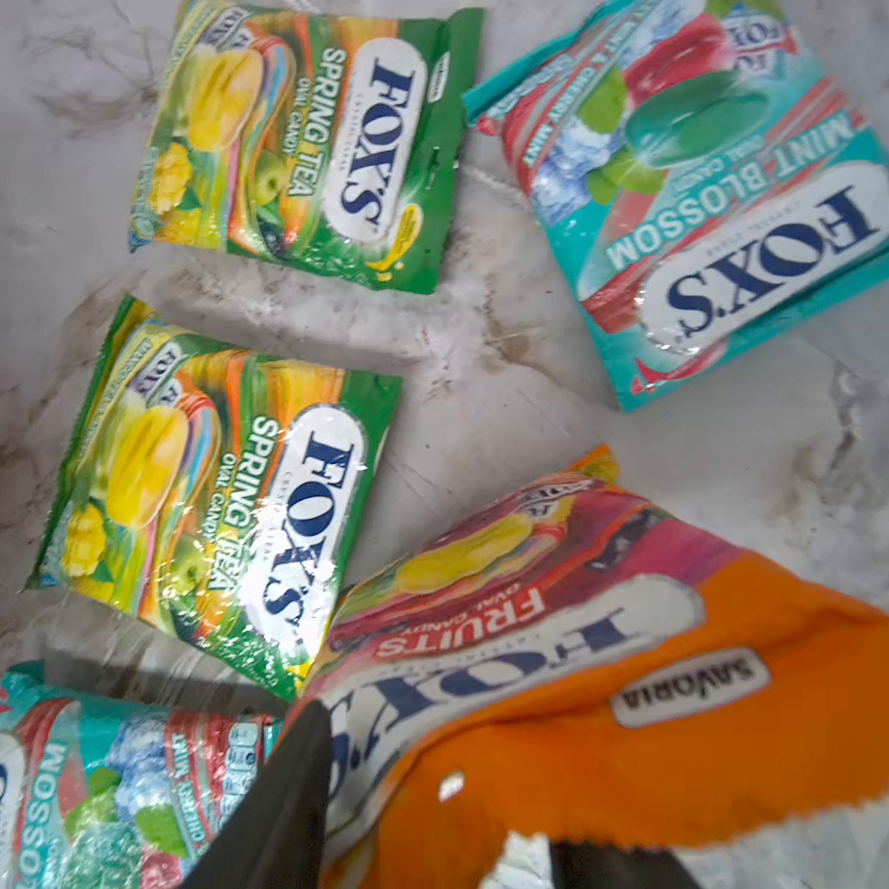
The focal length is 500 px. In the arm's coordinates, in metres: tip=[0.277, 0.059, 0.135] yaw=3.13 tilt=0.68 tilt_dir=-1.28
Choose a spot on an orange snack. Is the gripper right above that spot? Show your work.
Orange snack: at (620, 676)
Going straight down, the gripper lands at: (430, 725)
Gap right in the image ≈ 0.033 m
Gap up in the image ≈ 0.014 m
Image right, in the arm's axes = (cos(yaw), sin(yaw)) = (cos(3.13), sin(3.13)) = (-1.000, 0.012)
Image up, in the arm's axes = (-sin(yaw), cos(yaw)) = (-0.012, -1.000)
Move = gap right × image right + gap up × image up = 0.033 × (-1.000, 0.012) + 0.014 × (-0.012, -1.000) = (-0.033, -0.014) m
Target = tip + move = (0.277, 0.059) + (-0.033, -0.014) = (0.244, 0.045) m
Distance to move = √((-0.033)² + (-0.014)²) = 0.036 m
Lined up (within 0.02 m)? 0.036 ≥ 0.02, so no
